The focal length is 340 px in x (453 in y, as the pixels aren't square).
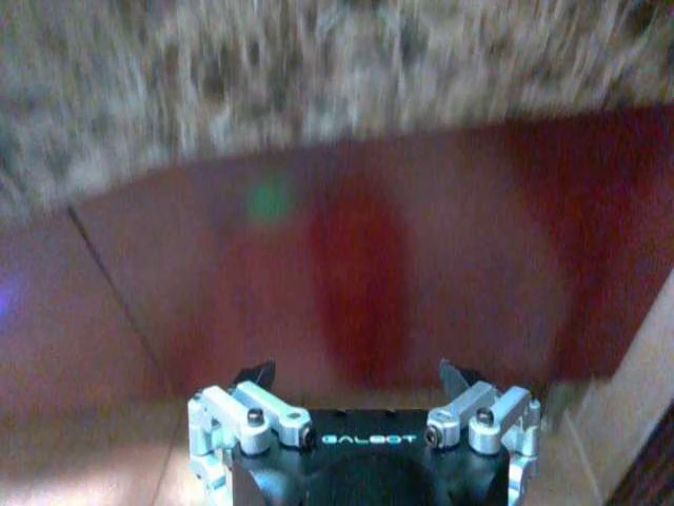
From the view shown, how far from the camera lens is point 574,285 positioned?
44.0 cm

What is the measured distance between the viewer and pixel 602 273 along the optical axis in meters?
0.429

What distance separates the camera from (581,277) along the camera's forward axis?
434 millimetres

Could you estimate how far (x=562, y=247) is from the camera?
1.354 ft

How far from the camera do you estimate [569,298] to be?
453mm

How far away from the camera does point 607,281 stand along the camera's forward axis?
0.435 metres

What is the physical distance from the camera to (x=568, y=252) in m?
0.416
